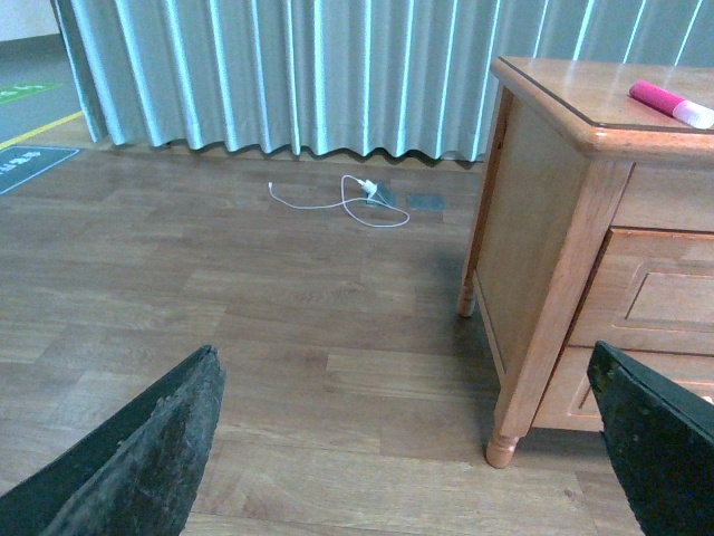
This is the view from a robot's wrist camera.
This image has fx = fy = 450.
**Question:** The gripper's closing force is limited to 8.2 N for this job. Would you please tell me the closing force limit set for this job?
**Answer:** 8.2 N

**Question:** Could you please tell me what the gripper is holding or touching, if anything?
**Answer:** The gripper is not holding anything; its fingers are open and empty.

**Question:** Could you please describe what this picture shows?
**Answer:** A wooden cabinet with drawers and a pink and white tube on top stands on a wood-look floor, with a white cord lying on the floor in front of a pale blue curtain and two dark gripper fingers at the lower edges.

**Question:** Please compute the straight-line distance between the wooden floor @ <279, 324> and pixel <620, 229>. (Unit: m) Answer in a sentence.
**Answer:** They're about 0.694 metres apart.

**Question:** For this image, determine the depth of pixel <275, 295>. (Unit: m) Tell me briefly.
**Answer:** Somewhere near 1.041 metres.

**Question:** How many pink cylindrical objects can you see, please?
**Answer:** Just one

